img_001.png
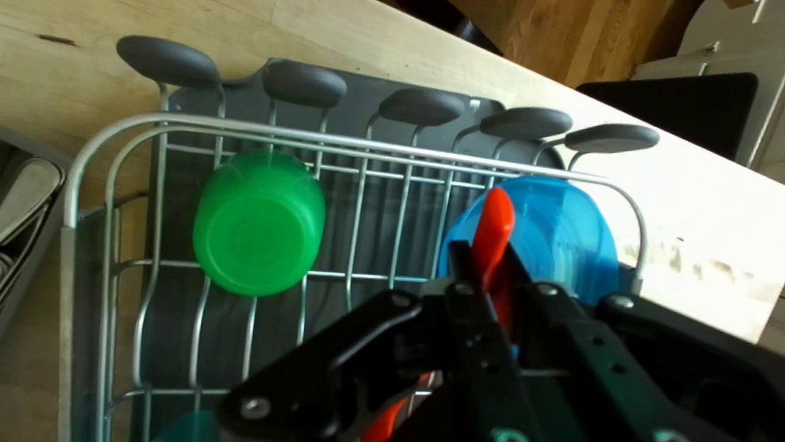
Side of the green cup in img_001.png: left.
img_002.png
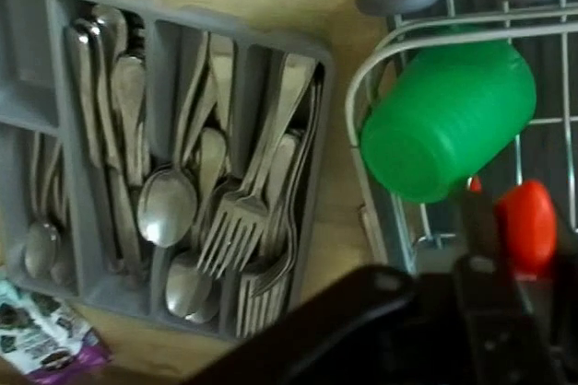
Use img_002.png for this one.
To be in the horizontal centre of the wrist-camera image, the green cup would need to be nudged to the left.
